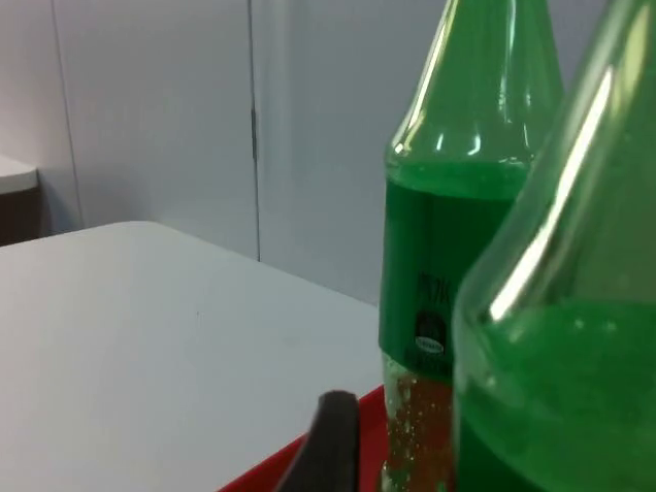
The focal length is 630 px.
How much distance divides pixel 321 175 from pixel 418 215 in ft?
1.00

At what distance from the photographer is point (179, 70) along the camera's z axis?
0.58 meters

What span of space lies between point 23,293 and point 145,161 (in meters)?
0.21

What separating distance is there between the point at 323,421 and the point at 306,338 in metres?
0.33

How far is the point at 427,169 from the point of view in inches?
7.26

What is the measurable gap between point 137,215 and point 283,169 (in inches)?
10.59

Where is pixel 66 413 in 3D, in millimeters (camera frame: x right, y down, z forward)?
(-144, 92, 347)

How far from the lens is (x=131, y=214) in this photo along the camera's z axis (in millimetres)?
725

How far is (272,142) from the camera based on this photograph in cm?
51.6

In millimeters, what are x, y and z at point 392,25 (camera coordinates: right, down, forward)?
(40, -138, 401)

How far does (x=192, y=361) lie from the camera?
402 millimetres

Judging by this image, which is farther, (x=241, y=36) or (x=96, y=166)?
(x=96, y=166)

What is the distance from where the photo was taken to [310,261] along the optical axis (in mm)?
521

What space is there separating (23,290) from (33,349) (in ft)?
0.38

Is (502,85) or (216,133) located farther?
(216,133)

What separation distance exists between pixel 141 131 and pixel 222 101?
0.15 metres

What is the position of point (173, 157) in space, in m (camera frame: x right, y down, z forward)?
(-0.153, -0.088, 0.630)

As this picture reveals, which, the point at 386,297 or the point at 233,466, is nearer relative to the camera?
the point at 386,297

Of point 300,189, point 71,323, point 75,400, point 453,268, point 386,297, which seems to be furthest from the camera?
point 300,189

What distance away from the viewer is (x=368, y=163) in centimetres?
44.6

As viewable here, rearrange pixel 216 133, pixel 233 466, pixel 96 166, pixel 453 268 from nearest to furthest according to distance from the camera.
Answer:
pixel 453 268, pixel 233 466, pixel 216 133, pixel 96 166

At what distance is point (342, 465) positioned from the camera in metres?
0.09

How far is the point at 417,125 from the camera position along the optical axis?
0.635ft
